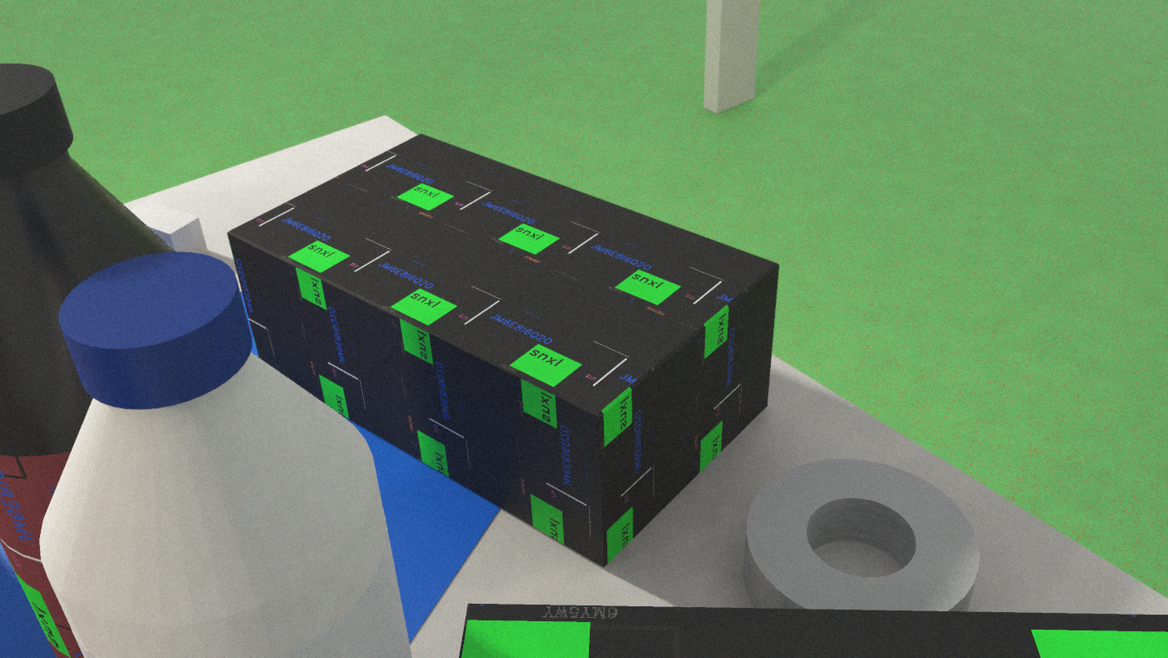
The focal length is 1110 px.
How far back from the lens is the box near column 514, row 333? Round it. 0.34 meters
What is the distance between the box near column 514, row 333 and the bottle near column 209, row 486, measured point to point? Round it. 0.16 meters
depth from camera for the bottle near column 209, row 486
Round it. 0.20 meters
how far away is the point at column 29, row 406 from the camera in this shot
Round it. 0.23 meters
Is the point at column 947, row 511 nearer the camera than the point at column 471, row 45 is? yes
